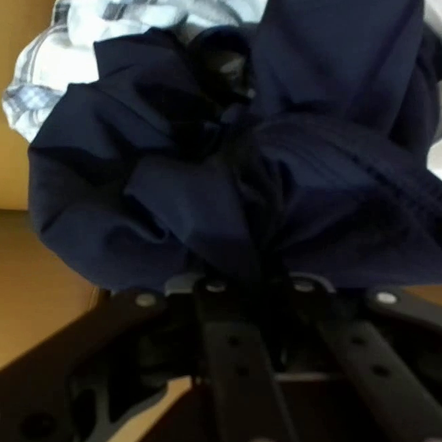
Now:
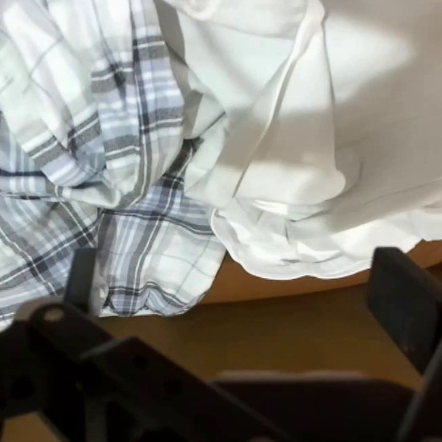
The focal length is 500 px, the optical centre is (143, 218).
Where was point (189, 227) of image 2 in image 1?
hidden
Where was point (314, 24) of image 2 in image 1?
out of view
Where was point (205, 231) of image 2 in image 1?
hidden
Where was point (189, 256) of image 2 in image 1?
hidden
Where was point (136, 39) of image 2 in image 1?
out of view
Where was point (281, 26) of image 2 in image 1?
out of view
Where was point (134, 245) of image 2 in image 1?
hidden
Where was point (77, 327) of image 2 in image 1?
on the gripper
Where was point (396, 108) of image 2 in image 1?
out of view
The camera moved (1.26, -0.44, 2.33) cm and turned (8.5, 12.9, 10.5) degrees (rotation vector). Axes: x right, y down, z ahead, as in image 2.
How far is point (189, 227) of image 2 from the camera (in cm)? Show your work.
Same point in image 1: hidden, so can't triangulate
Depth: about 46.8 cm
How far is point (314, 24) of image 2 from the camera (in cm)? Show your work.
Same point in image 1: out of view, so can't triangulate
Depth: about 29.9 cm
